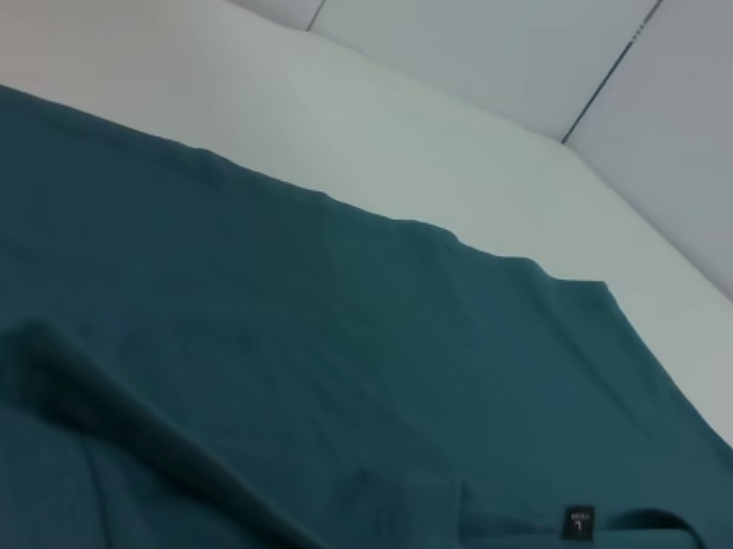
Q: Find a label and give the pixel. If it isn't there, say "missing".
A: (579, 524)
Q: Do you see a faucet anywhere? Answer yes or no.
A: No
